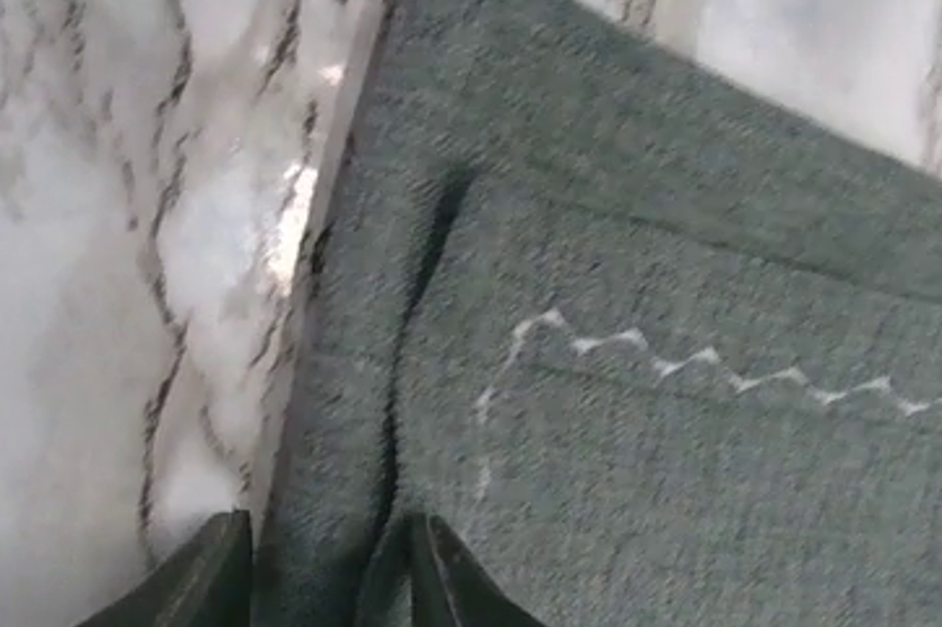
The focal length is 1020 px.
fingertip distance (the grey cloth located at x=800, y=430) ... 10.3 centimeters
